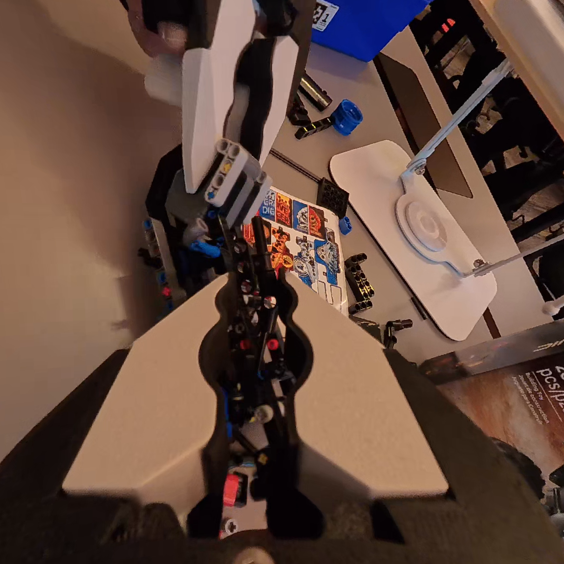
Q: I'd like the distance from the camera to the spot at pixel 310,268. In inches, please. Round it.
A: 12in or so.
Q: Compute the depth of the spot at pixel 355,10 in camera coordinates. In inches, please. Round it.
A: Close to 19in.
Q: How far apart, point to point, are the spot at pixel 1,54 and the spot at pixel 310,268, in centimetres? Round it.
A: About 25cm.
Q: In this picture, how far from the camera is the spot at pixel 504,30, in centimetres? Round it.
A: Maybe 31cm.
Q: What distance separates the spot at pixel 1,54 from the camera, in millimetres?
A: Around 237mm.
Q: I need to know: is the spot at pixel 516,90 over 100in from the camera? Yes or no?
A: no
